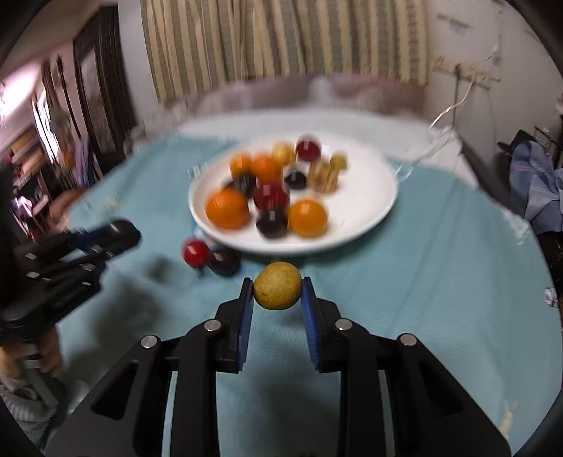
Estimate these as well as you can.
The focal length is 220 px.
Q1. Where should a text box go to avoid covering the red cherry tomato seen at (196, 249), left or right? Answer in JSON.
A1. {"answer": "right"}

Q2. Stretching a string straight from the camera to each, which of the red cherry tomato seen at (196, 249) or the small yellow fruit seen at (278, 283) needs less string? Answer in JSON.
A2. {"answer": "the small yellow fruit"}

